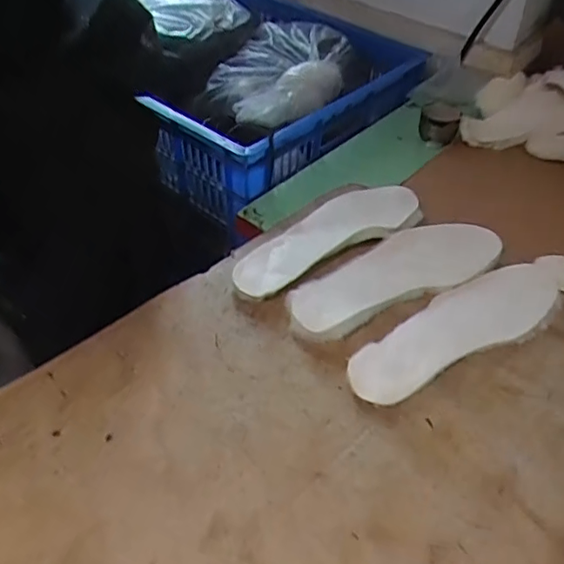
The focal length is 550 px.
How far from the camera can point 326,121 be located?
0.912 metres

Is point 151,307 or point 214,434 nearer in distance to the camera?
point 214,434

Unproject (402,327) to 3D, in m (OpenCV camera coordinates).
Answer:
(0.130, 0.049, 0.595)

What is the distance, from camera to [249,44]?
1015 millimetres

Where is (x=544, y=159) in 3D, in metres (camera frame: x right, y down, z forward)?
(0.402, -0.187, 0.843)

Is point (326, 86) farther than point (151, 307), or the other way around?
point (326, 86)

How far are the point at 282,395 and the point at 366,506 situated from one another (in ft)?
0.431

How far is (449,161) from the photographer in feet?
2.822

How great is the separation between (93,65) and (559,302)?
0.608 metres

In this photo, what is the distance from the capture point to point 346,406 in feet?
1.771

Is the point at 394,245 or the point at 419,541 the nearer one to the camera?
the point at 419,541

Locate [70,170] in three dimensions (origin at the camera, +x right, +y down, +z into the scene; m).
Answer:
(-0.299, -0.158, 0.780)

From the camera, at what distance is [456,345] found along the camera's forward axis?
1.978 ft

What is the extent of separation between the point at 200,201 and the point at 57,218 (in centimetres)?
21.9

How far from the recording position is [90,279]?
2.931 feet

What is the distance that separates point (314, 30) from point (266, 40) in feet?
0.297

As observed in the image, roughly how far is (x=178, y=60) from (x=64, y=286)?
43.8 centimetres

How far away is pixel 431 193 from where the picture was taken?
913 millimetres

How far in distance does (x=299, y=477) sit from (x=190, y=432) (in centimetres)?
11.3

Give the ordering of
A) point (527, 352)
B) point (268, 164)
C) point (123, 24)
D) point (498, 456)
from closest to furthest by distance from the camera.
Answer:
point (498, 456), point (527, 352), point (123, 24), point (268, 164)

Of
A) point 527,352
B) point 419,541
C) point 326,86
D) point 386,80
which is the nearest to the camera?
point 419,541

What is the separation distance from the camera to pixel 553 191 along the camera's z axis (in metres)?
0.840

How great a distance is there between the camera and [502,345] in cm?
57.8
